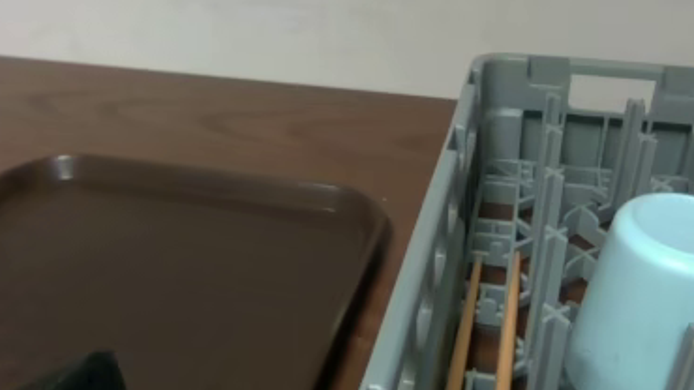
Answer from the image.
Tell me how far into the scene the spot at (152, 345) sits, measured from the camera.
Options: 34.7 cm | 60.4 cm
34.7 cm
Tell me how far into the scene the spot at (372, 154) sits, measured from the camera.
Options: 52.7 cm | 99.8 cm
52.7 cm
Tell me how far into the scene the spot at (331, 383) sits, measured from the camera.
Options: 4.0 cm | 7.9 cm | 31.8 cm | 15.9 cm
31.8 cm
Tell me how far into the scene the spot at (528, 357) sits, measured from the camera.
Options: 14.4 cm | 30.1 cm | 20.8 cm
30.1 cm
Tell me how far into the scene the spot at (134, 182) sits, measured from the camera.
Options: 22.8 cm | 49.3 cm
49.3 cm
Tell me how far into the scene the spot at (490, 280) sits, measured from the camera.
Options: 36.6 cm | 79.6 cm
36.6 cm
